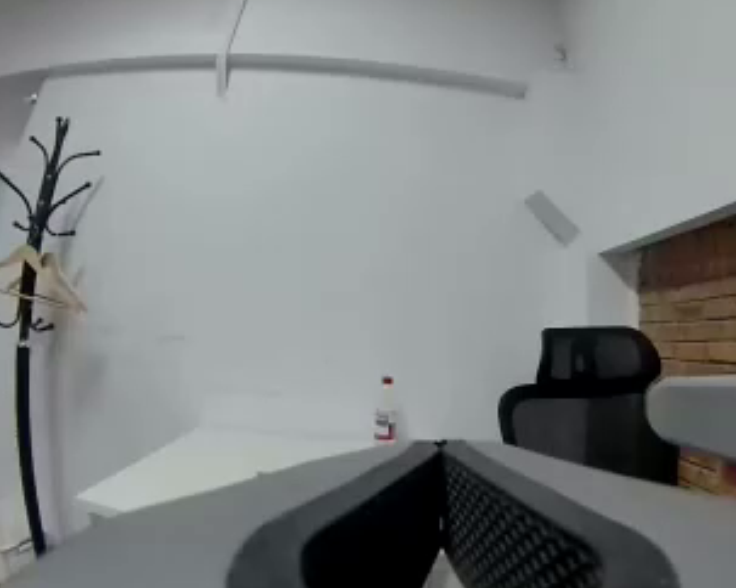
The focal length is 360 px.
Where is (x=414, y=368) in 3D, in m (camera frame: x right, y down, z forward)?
(0.158, 0.264, 1.287)

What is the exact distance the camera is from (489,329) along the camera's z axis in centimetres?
128.2

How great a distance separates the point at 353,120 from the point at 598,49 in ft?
3.42

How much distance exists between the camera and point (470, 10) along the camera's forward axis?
1.35 meters

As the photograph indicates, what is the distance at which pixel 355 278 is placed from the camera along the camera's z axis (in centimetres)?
132.7

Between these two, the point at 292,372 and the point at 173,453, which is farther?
the point at 292,372

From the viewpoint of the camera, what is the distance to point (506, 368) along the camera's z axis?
1266 mm

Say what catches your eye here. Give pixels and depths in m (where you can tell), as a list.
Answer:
- white table [231, 465]: 0.988 m
- coat stand [27, 389]

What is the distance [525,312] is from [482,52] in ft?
3.72

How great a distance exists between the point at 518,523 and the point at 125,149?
6.171 feet

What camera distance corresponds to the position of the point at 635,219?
95.6 cm

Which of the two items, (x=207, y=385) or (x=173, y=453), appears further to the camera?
(x=207, y=385)

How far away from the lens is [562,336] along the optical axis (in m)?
0.91

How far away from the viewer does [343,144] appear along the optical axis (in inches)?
54.25

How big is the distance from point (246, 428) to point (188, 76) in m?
1.50

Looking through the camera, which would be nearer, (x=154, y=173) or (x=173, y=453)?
(x=173, y=453)

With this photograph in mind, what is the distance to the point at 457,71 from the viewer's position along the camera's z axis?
4.329 ft

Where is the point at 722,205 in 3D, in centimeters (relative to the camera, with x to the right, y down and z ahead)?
(85.3, -19.8, 61.9)
